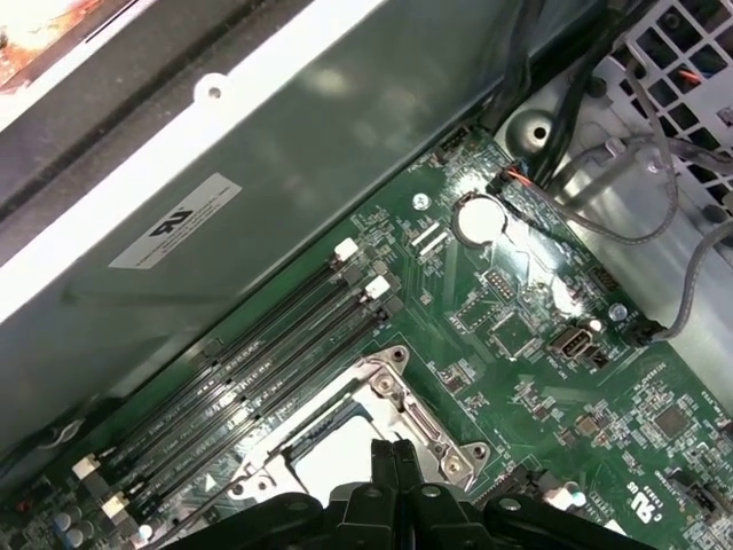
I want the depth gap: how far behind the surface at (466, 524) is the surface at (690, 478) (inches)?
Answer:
4.2 inches
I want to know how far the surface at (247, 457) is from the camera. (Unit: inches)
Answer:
8.0 inches
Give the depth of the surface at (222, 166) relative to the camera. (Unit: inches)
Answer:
3.5 inches
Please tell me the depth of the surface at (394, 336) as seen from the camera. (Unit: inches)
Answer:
8.0 inches
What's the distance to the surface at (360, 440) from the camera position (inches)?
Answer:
7.7 inches
